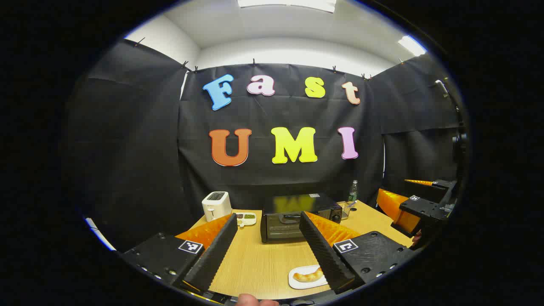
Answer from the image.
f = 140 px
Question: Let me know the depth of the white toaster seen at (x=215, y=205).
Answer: 57 cm, roughly.

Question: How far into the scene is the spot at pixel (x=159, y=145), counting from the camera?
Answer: It's roughly 63 cm from the lens.

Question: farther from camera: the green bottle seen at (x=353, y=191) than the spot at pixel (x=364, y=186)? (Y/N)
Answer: N

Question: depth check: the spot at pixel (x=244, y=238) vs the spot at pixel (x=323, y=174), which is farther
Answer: Looks like the spot at pixel (x=323, y=174).

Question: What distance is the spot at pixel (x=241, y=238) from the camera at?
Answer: About 48 cm.

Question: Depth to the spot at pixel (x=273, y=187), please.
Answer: 91 cm from the camera.

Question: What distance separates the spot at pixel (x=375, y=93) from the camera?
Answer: Roughly 86 cm.

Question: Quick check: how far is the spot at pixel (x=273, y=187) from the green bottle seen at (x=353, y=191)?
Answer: About 53 cm.

